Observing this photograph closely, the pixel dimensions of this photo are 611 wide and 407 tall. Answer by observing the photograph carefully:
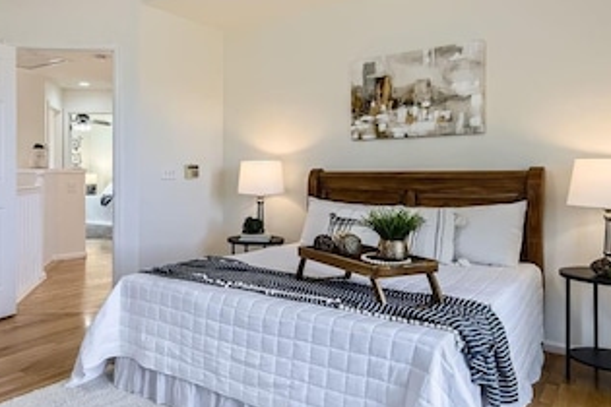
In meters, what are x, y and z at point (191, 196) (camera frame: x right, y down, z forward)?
(-1.00, -0.06, 4.78)

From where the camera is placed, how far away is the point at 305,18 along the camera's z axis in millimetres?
4596

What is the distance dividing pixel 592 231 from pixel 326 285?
1876mm

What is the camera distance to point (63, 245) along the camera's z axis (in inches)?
268

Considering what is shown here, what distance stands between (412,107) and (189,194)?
6.34 feet

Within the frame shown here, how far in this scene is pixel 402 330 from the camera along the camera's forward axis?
6.86ft

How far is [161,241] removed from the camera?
448 cm

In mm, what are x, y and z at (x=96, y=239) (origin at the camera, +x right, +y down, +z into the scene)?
(-3355, 574, 8660)

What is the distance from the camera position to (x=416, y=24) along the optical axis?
4112mm

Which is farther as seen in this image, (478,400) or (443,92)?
(443,92)

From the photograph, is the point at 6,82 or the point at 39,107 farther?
the point at 39,107

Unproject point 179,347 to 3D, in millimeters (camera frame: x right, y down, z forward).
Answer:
(-583, 652, 2559)

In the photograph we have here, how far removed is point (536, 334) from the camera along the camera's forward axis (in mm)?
3394

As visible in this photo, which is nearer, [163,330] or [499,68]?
[163,330]

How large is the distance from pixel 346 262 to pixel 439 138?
184 centimetres

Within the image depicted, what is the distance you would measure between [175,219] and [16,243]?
4.16ft

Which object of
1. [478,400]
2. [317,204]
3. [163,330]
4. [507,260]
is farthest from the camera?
[317,204]

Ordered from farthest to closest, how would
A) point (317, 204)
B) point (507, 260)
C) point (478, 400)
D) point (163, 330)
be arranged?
1. point (317, 204)
2. point (507, 260)
3. point (163, 330)
4. point (478, 400)

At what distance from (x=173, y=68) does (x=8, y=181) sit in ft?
5.19

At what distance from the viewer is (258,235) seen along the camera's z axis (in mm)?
4537

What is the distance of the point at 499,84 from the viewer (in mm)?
3886

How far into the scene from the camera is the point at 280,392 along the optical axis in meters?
2.29

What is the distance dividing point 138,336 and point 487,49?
9.31 ft
